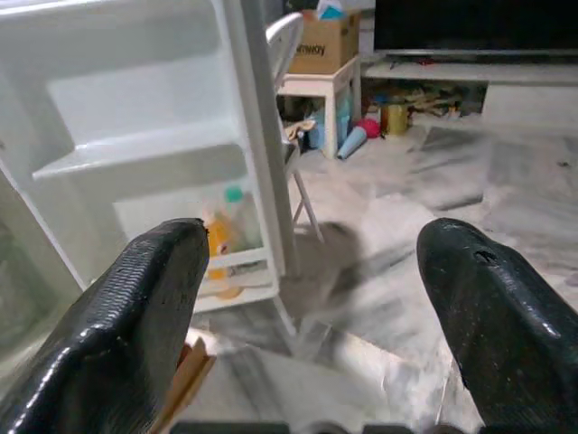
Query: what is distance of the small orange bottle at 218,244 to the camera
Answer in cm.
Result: I'd estimate 70.0 cm.
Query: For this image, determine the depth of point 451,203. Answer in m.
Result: Looks like 1.429 m.
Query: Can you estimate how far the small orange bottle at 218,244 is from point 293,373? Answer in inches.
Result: Best guess: 16.9 in.
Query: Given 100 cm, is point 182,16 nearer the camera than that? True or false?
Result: True
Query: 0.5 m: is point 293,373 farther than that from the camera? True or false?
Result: True
